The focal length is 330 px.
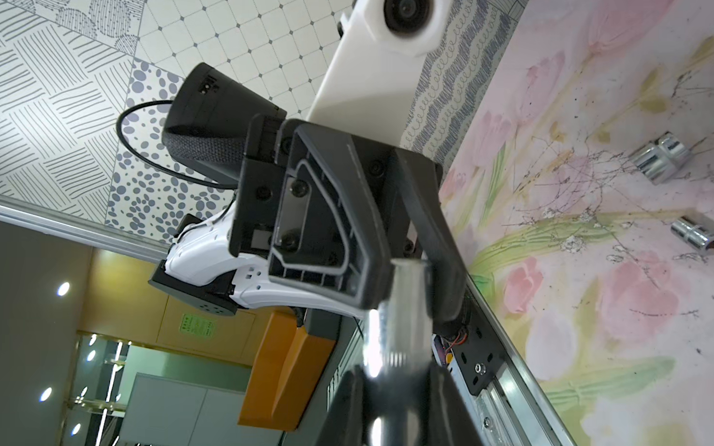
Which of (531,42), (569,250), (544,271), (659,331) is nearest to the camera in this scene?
(659,331)

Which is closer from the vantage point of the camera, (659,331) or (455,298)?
(455,298)

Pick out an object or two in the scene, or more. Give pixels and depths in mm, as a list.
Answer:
- long chrome steel socket [394, 354]: 84 mm

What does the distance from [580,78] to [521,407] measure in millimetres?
364

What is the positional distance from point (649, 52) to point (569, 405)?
0.33 metres

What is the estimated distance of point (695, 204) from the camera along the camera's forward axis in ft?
0.73

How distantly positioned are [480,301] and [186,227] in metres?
0.38

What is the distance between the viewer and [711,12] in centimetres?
23.9

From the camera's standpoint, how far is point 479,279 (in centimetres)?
45.5

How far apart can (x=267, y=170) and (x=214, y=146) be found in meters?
0.07

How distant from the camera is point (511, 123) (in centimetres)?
48.0

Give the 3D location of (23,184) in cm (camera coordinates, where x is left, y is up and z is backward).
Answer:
(61.2, 7.0, -67.1)

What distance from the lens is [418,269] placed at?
89 millimetres

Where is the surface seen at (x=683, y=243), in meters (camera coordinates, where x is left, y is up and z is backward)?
(-0.253, -0.016, -0.225)

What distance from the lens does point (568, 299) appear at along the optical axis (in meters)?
0.31

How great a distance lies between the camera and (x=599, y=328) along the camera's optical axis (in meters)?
0.27

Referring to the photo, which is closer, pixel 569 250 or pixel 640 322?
pixel 640 322

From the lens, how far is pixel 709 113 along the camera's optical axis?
22.5cm
